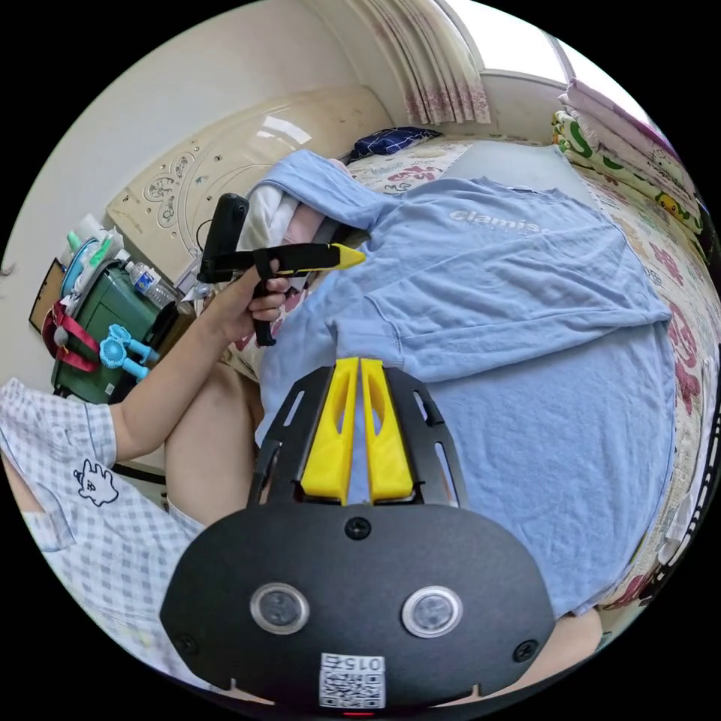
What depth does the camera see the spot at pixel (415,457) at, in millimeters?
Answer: 67 millimeters.
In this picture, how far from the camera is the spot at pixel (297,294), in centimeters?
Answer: 45.1 centimeters.
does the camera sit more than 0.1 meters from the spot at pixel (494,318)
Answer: Yes.
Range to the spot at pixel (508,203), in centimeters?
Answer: 32.9 centimeters.
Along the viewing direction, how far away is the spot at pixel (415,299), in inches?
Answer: 10.9 inches.
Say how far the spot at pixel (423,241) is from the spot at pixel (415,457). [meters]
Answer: 0.416 meters.
